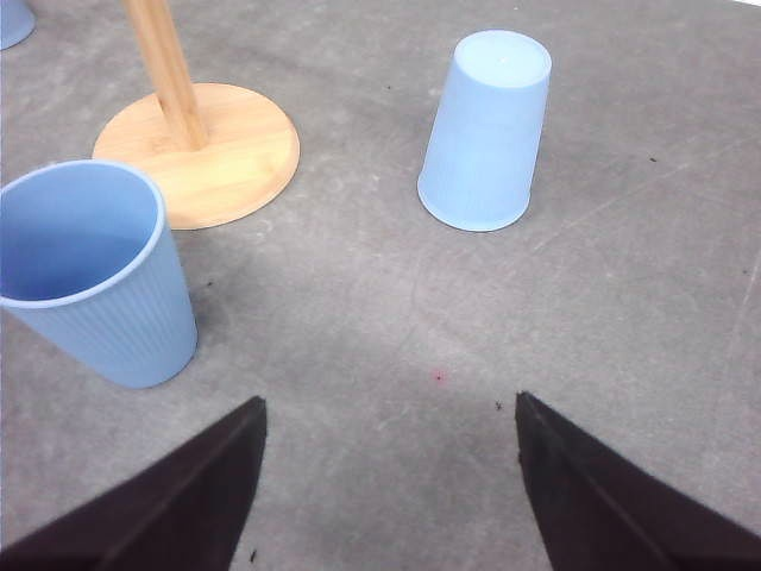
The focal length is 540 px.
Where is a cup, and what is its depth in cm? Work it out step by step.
Location: (90, 270)
Edges: (62, 162), (114, 381)
Size in pixels = sqrt((114 - 62)^2 + (381 - 162)^2) = 225 px
Real size ≈ 11.3 cm
Distance from the camera = focal length * real size / size in pixels = 540 * 11.3 / 225 = 27.1 cm
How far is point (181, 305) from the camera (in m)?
0.276
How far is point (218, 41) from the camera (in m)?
0.499
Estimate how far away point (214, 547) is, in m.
0.095
